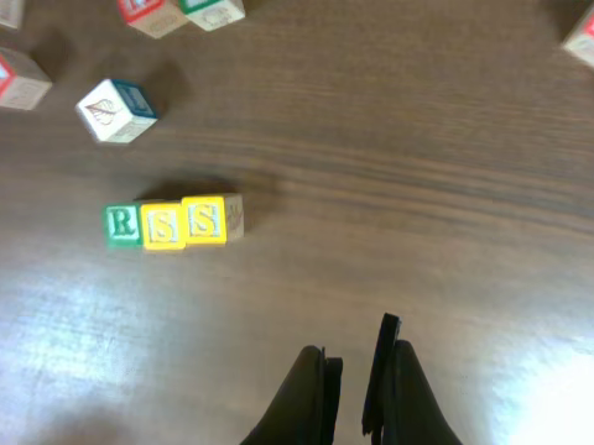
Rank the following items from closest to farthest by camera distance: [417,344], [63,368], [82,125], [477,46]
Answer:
[477,46], [417,344], [82,125], [63,368]

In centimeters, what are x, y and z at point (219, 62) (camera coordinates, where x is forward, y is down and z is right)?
(28.2, -11.1, -5.3)

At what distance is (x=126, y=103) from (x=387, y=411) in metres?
0.268

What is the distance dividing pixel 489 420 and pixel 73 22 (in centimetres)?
41.5

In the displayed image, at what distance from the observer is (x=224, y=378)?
1.048 ft

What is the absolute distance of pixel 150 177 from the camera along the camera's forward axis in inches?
12.17

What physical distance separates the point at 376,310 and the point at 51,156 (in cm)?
27.7

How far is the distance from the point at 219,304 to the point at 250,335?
3.3 cm

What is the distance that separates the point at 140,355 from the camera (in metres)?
0.337

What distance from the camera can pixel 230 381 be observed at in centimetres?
31.8

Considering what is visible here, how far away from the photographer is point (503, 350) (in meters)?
0.260

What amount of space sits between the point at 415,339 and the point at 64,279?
0.929 ft

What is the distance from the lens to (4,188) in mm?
346

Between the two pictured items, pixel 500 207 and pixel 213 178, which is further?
pixel 213 178

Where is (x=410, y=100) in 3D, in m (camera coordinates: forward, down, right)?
(0.253, -0.078, 0.073)

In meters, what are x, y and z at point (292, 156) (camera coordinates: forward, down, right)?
(0.278, -0.046, -0.002)

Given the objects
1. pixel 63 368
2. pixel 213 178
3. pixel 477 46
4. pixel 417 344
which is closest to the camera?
pixel 477 46

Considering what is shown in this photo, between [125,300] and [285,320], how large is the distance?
13.3 cm

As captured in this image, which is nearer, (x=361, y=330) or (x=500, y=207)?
(x=500, y=207)

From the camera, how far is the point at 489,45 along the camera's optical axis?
0.773ft

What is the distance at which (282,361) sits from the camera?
0.998ft

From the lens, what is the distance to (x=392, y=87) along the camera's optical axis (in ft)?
0.834

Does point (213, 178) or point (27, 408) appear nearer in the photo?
point (213, 178)
